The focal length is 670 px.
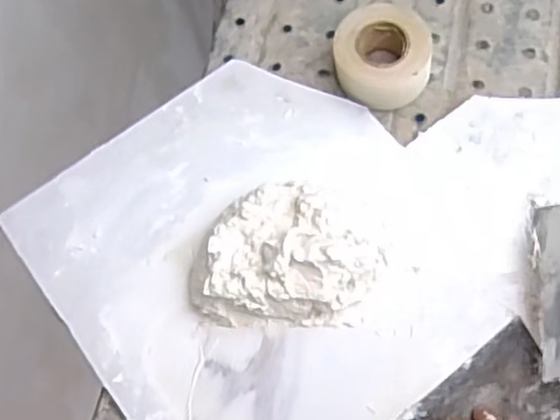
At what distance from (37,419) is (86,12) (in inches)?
40.67

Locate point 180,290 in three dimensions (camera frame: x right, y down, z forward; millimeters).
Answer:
(-94, 77, 659)

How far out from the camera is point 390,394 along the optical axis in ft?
1.941

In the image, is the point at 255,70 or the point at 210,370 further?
the point at 255,70

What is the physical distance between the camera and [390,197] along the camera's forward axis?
26.19 inches

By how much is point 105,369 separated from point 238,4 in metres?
0.446

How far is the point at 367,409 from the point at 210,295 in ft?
0.562

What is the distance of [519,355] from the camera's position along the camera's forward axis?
589 millimetres

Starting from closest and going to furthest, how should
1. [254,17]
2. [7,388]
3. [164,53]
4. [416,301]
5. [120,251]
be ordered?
[416,301]
[120,251]
[254,17]
[7,388]
[164,53]

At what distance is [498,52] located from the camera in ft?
2.423

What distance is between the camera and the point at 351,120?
0.716m

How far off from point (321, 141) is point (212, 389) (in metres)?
0.273

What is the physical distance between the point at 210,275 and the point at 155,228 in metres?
0.111

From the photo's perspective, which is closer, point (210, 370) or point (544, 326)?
point (544, 326)

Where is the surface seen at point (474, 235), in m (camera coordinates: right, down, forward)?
(0.192, 0.025, 0.644)

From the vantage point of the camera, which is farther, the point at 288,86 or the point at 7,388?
the point at 7,388

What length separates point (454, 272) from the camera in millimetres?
631

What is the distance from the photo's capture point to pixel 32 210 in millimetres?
725

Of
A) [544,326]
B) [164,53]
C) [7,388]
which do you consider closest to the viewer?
[544,326]

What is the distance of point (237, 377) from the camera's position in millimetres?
620

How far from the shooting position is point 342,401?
59.5 cm

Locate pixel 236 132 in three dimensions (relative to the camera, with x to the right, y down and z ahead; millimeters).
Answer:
(-45, -83, 725)

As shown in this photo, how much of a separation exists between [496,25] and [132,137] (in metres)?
0.428
